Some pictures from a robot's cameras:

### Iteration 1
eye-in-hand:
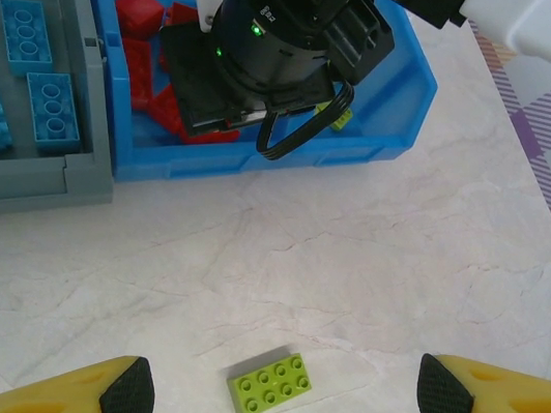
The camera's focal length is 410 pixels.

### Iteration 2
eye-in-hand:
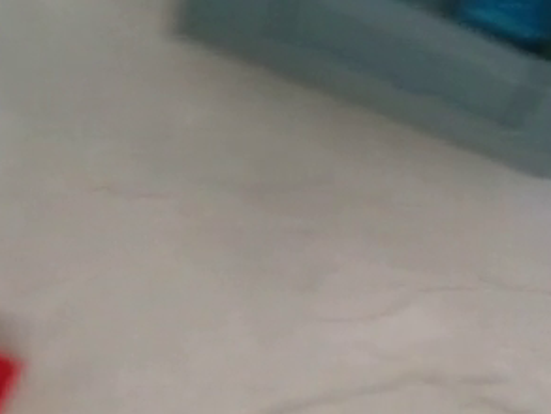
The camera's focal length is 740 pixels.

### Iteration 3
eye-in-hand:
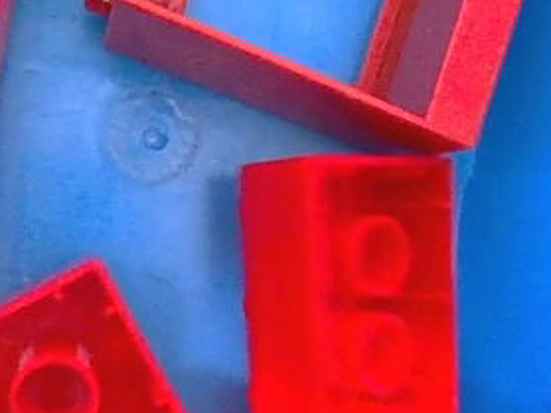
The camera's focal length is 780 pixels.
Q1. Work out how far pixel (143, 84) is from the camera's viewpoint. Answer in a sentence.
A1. The estimated depth of pixel (143, 84) from the camera is 139 mm.

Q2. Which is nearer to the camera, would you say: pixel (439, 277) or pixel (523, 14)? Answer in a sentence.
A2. Between pixel (439, 277) and pixel (523, 14), the one closer to the camera is pixel (439, 277).

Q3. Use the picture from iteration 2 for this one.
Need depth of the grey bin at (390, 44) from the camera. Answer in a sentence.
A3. Measured from the camera, the grey bin at (390, 44) is 245 mm away.

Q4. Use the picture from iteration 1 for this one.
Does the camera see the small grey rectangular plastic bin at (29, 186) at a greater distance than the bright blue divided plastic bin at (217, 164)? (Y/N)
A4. N

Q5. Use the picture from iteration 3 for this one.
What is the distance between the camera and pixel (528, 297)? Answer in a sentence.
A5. From the look of it, pixel (528, 297) is 137 mm from the camera.

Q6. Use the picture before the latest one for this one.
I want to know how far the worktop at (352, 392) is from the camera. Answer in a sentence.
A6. The camera is separated from the worktop at (352, 392) by 272 mm.

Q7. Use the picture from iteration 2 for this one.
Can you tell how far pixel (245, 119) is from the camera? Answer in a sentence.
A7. From where the picture was taken, pixel (245, 119) is about 286 mm away.

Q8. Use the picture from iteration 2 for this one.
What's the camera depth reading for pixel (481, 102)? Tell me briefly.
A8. Looking through the camera, pixel (481, 102) is about 255 mm away.

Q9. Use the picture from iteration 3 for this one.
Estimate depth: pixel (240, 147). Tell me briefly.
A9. Along the camera's viewing axis, pixel (240, 147) is 144 mm out.

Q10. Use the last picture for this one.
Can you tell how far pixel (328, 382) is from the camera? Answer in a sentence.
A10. The distance between the camera and pixel (328, 382) comes out to 114 mm.

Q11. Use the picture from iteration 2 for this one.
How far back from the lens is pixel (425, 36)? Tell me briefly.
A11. The scene depth at pixel (425, 36) is 244 mm.

